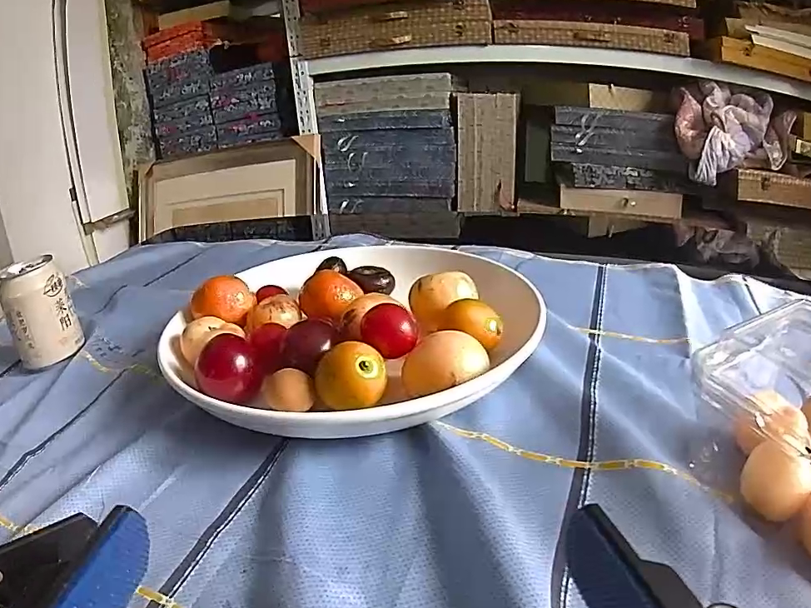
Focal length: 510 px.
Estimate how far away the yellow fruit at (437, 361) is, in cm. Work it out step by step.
Physical size ≈ 4.5 cm
Edges: (401, 377), (479, 344)
Size in pixels = √((479 − 401)² + (377 − 344)²) = 85 px
Depth = focal length × physical size / size in pixels = 510 × 4.5 / 85 = 27.0 cm
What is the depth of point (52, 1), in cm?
108.0
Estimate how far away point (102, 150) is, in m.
1.44
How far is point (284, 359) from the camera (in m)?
0.30
